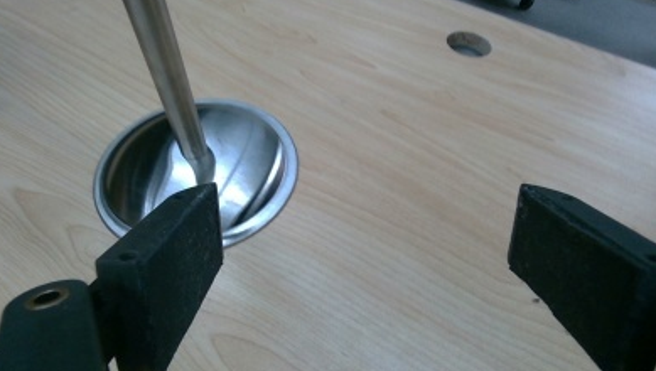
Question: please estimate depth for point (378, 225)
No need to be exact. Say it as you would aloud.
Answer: twenty-six centimetres

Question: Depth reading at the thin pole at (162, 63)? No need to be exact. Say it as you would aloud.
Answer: twenty centimetres

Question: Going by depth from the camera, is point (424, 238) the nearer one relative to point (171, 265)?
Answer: no

